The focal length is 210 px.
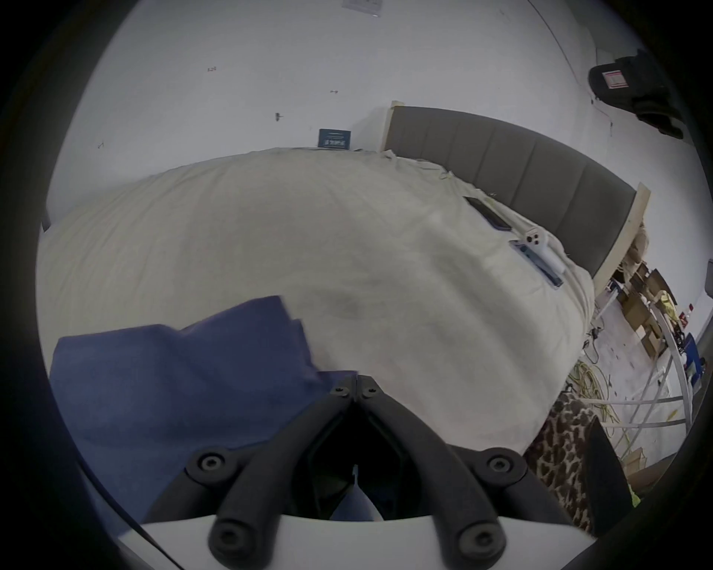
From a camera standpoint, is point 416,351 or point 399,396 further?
point 416,351

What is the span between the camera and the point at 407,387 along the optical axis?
147 millimetres

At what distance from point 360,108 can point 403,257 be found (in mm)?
1114

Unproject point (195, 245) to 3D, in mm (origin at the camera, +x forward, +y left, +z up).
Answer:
(217, 209, 52)

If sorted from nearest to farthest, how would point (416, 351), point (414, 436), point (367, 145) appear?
point (414, 436)
point (416, 351)
point (367, 145)

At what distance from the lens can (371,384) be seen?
96mm

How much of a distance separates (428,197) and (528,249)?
277 mm

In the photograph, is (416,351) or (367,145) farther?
(367,145)

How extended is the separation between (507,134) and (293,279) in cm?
74.5

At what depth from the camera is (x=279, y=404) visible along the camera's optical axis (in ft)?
0.395

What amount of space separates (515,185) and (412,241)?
1.581 ft

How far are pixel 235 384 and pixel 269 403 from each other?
0.028 m

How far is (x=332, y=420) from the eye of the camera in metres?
0.070

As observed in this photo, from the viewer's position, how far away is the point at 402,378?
6.00 inches

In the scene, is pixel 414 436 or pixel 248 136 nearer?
pixel 414 436

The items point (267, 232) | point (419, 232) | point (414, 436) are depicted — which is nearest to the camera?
point (414, 436)

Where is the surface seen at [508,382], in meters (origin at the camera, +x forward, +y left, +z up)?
(0.159, -0.150, -0.096)

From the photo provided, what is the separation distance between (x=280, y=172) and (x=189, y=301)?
43.4cm

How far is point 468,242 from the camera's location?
341 millimetres

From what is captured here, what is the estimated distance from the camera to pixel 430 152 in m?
0.731

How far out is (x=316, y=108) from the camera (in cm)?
79.9

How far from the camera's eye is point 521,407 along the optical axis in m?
0.140

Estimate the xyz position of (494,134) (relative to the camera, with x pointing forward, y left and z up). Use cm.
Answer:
(46.9, -44.7, 49.4)
